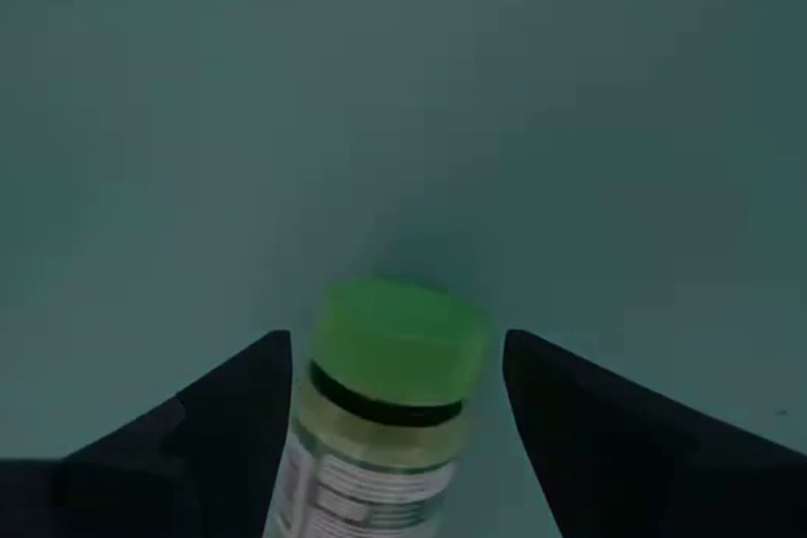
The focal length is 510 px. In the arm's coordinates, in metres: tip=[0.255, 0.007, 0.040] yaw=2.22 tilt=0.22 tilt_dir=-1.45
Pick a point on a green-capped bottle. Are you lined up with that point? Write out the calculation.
Green-capped bottle: pixel (383, 404)
Spot straight below the gripper: (407, 324)
Error right in the image ≈ -0.006 m
Error up in the image ≈ -0.021 m
Image right, in the arm's axes = (cos(yaw), sin(yaw)) = (cos(2.22), sin(2.22)) = (-0.605, 0.797)
Image up, in the arm's axes = (-sin(yaw), cos(yaw)) = (-0.797, -0.605)
Move = error right * image right + error up * image up = -0.006 * (-0.605, 0.797) + (-0.021) * (-0.797, -0.605) = (0.020, 0.008) m
New position = tip + move = (0.255, 0.007) + (0.020, 0.008) = (0.275, 0.015) m
Length of the move = sqrt(0.020^2 + 0.008^2) = 0.022 m
Lined up (within 0.02 m)? 0.022 >= 0.02, so no
